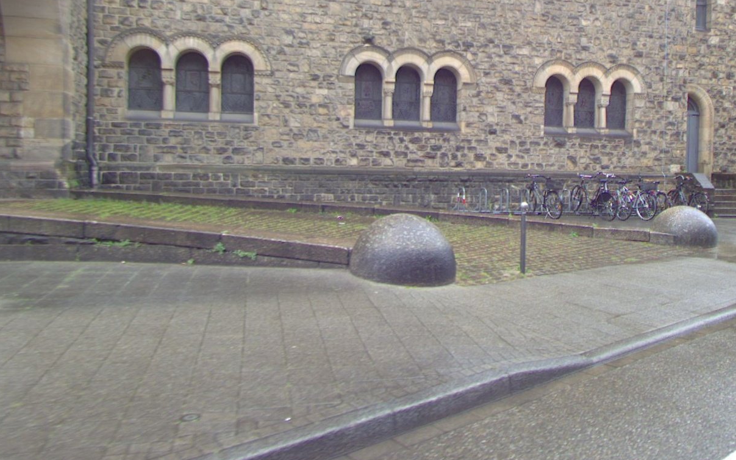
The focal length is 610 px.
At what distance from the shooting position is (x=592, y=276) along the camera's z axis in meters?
7.71

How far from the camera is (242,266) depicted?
299 inches

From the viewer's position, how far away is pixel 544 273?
7.91 meters

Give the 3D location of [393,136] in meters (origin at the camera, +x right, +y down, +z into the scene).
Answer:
(0.65, -2.29, 15.41)

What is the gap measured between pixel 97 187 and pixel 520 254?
32.3 feet

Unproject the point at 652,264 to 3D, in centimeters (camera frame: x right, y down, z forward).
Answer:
(430, 51, 884)

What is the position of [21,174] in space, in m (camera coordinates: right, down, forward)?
(-6.64, -1.06, 12.34)

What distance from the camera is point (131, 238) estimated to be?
7.67 metres

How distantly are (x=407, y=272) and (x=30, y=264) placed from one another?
4304 millimetres

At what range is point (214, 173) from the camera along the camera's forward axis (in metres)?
14.6

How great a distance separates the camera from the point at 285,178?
1498 centimetres

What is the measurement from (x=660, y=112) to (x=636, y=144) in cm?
122

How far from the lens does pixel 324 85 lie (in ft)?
49.2

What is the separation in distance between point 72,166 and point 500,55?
34.3 ft

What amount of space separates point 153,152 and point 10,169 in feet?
9.58

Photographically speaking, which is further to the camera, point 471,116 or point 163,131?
point 471,116

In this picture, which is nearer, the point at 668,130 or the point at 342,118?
the point at 342,118

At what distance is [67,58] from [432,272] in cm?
983

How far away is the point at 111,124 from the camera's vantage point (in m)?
14.3

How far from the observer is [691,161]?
60.9 feet

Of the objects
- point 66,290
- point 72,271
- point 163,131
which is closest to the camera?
point 66,290

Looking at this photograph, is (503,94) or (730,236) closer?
(730,236)

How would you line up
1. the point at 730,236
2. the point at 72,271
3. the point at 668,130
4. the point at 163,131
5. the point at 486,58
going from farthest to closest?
the point at 668,130 > the point at 486,58 > the point at 163,131 > the point at 730,236 > the point at 72,271
